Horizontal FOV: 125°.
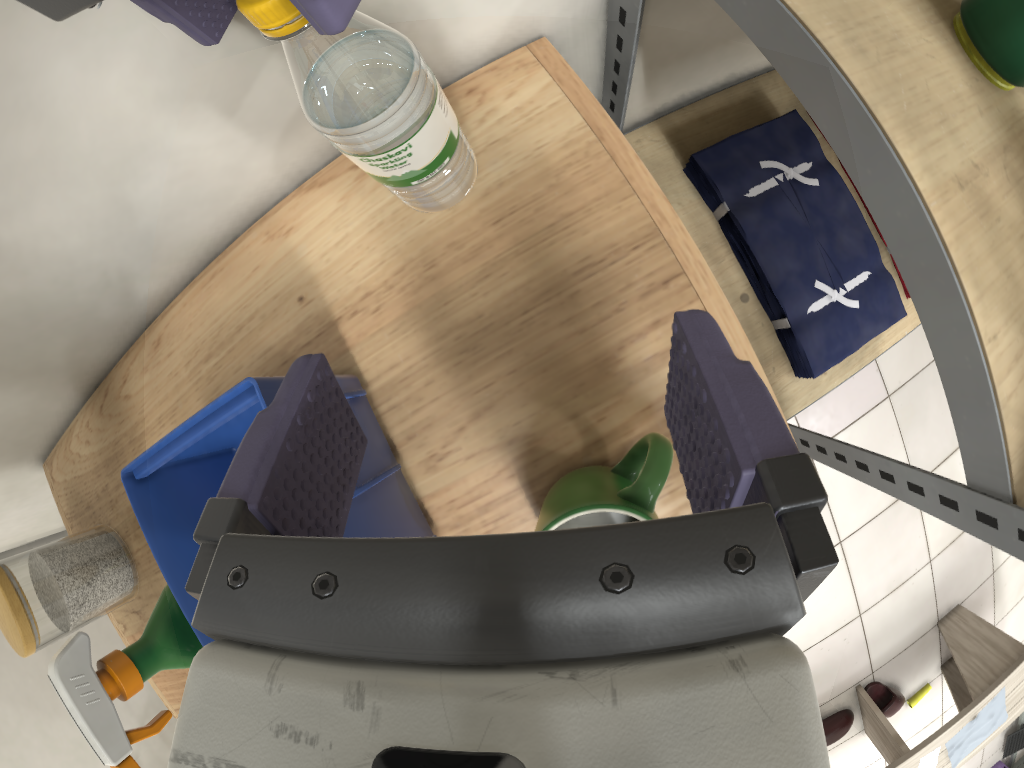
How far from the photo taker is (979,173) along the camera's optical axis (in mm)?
131

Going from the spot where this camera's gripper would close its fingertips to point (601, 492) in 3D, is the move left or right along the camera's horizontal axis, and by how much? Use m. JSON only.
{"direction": "right", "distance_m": 0.051}

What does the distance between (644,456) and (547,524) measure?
8.3cm

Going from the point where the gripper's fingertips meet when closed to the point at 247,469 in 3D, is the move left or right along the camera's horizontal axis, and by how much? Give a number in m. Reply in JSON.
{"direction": "left", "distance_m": 0.056}

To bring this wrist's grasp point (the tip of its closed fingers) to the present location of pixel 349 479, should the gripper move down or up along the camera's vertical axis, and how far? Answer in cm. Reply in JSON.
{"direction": "down", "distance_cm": 2.8}

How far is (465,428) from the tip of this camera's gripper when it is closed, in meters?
0.198

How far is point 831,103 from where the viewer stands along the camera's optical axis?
160mm

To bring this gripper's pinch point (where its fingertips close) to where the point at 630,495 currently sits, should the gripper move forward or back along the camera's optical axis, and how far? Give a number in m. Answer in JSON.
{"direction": "forward", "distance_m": 0.098}

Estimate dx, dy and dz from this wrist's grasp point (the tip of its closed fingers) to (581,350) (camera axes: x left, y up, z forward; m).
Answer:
(-0.049, 0.022, 0.180)

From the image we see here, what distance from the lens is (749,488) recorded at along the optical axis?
0.079m

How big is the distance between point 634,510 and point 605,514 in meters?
0.094

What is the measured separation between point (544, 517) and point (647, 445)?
0.072 m

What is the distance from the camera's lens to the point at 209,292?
350 mm

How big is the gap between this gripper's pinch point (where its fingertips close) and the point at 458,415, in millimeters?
198

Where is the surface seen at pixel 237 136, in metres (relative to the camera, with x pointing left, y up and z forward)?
(0.180, 0.162, 0.241)

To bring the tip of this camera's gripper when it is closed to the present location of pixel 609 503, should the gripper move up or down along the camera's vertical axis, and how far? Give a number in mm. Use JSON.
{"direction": "down", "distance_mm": 59}

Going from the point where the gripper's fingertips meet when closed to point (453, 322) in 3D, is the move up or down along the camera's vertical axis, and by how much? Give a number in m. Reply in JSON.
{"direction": "up", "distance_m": 0.043}

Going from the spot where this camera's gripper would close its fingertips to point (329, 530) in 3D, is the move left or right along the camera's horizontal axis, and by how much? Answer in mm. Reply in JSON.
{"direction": "left", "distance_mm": 45}

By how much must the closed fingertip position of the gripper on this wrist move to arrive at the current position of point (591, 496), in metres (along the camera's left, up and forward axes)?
(-0.044, -0.059, 0.105)

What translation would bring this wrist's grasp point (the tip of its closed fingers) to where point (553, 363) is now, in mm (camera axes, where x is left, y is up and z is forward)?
(-31, 14, 183)
